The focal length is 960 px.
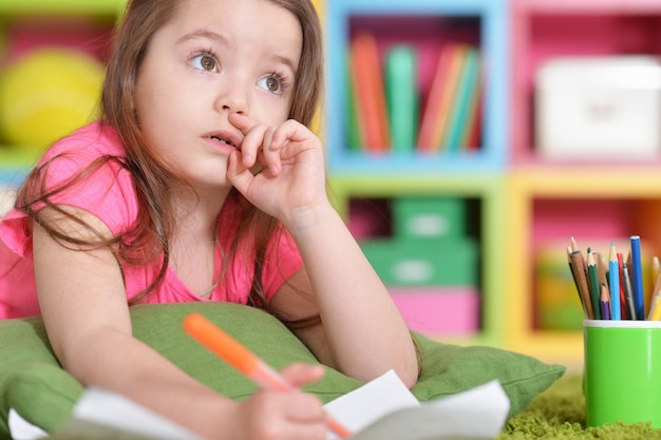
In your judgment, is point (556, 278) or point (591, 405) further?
point (556, 278)

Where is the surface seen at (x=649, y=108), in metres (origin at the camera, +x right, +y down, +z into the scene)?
(0.77, -0.27, 2.30)

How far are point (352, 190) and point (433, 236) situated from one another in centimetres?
22

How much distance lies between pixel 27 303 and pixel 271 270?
0.96ft

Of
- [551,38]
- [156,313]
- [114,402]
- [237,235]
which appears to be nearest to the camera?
[114,402]

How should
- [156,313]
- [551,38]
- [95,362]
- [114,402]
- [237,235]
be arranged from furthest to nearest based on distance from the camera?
[551,38], [237,235], [156,313], [95,362], [114,402]

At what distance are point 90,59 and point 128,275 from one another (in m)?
1.40

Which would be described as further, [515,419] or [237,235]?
[237,235]

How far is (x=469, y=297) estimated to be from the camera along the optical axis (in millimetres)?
2236

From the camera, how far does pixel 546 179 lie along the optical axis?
2.24 metres

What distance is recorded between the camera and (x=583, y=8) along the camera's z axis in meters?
2.31

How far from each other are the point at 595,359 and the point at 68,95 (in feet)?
5.12

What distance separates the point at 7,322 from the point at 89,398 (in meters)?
0.44

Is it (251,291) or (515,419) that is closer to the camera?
(515,419)

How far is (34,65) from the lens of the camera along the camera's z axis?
84.7 inches

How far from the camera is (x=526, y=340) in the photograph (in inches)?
87.6

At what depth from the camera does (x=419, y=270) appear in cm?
224

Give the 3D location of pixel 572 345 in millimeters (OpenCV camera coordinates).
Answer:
(562, 291, 2223)

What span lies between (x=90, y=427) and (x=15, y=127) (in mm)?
1776

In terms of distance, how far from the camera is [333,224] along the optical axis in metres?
0.96

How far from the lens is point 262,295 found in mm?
1151

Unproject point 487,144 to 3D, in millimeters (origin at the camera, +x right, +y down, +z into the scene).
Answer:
(368, -179, 2252)

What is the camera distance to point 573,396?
1.14 m
